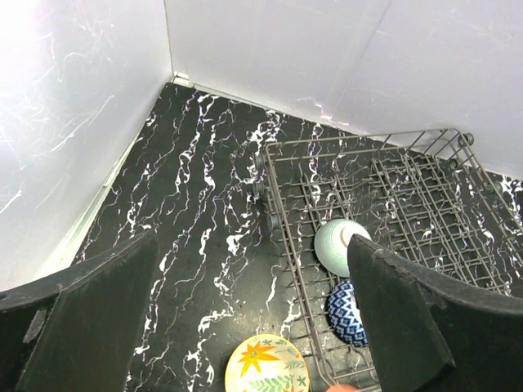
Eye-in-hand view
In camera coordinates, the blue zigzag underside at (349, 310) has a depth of 523 mm.
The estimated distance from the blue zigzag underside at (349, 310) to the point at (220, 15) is 596 mm.
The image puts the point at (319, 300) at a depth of 572 mm.
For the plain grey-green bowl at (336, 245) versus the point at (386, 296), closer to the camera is the point at (386, 296).
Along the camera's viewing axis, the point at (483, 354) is 60 mm out.
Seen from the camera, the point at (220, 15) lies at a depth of 623 mm.
